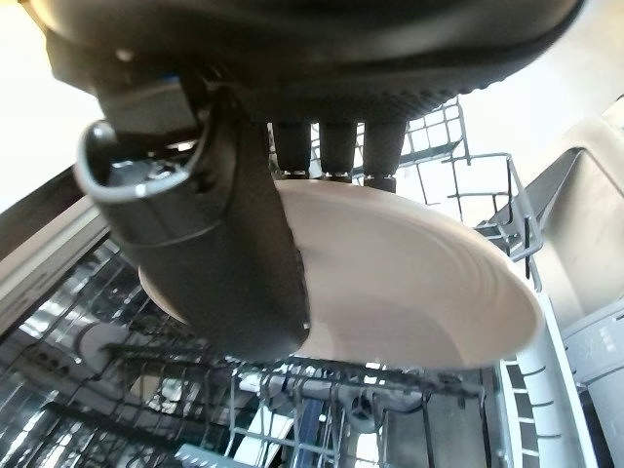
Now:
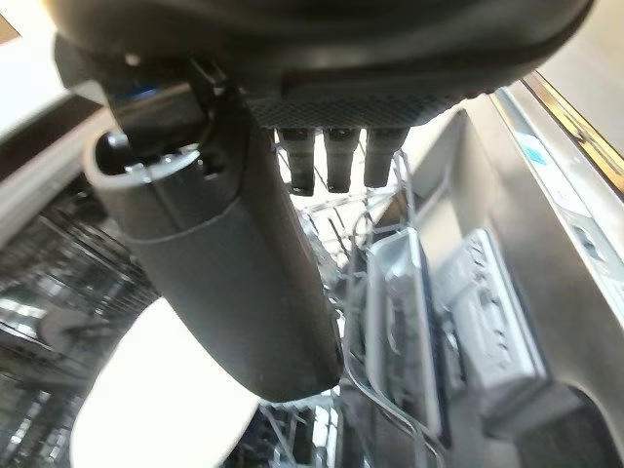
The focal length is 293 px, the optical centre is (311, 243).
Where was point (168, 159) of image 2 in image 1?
moved
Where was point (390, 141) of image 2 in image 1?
on the gripper
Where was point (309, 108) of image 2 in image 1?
on the gripper
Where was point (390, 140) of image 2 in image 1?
on the gripper
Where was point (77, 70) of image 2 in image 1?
on the gripper
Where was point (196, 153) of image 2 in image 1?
moved
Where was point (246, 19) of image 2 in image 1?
on the gripper
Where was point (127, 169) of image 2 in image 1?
on the gripper
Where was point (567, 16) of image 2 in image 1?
on the gripper
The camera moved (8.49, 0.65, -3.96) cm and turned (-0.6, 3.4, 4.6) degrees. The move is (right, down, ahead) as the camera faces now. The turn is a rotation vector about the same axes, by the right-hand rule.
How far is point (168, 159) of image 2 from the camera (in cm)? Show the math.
Same point in image 1: it moved, so can't triangulate
Depth by eye ≈ 4.8 cm
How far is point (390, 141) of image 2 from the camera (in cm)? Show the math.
Same point in image 1: it moves with the camera, so can't triangulate
Depth by eye ≈ 10.7 cm
